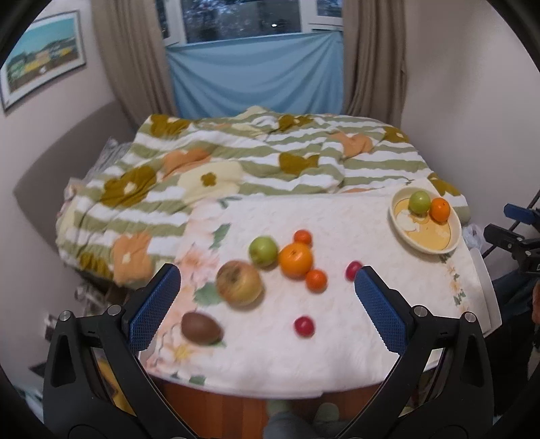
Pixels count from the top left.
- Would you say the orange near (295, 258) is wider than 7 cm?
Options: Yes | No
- No
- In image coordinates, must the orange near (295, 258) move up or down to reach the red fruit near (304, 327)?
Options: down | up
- down
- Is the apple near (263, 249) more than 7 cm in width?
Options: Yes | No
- No
